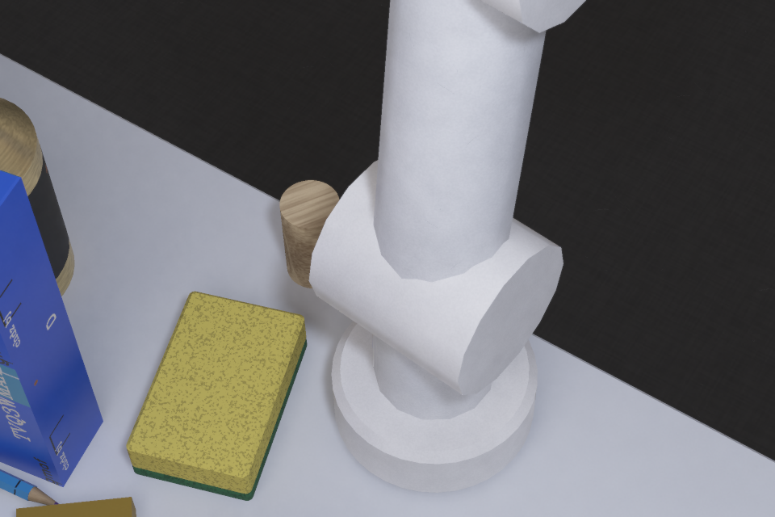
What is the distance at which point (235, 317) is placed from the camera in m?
0.712

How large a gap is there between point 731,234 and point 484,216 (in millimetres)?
1224

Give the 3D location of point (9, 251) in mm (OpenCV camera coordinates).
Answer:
(-141, -3, 571)

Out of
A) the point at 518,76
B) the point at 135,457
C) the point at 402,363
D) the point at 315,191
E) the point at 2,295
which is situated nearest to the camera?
the point at 518,76

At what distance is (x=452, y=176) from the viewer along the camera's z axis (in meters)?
0.541

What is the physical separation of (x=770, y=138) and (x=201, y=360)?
1.253m

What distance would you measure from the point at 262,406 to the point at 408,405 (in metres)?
0.068

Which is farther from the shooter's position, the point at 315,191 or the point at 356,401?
the point at 315,191

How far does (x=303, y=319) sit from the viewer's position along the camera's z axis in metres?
0.712

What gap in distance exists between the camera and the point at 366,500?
0.685m

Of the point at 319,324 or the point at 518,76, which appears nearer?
the point at 518,76

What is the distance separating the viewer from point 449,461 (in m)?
0.660

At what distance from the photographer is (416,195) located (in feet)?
1.818

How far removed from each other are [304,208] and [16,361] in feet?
0.550

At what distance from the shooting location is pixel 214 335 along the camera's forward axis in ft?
2.317

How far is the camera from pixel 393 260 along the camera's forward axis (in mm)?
589

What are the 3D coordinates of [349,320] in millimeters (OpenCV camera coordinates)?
(-19, 30, 740)
